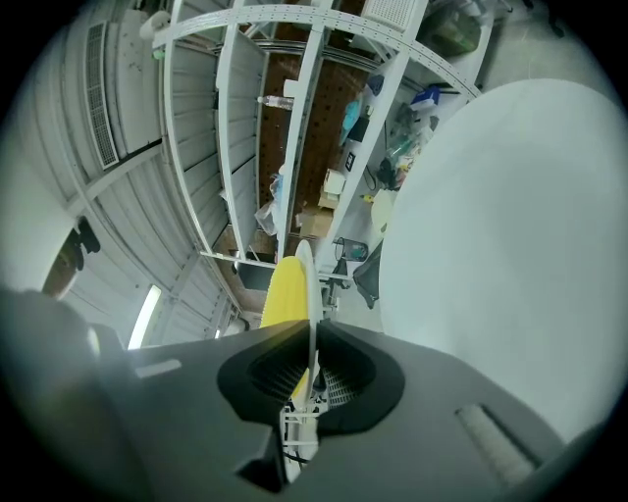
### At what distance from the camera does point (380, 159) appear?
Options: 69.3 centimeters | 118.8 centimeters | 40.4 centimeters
118.8 centimeters

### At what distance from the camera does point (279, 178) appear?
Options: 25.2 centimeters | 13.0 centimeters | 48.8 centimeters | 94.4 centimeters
94.4 centimeters

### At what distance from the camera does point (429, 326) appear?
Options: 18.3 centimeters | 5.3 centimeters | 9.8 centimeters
18.3 centimeters

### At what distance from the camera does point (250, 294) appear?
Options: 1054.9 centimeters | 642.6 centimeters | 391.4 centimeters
391.4 centimeters

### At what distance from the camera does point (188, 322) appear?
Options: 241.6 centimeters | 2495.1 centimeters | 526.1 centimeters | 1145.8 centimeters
241.6 centimeters

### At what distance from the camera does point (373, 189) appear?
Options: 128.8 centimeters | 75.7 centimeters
128.8 centimeters

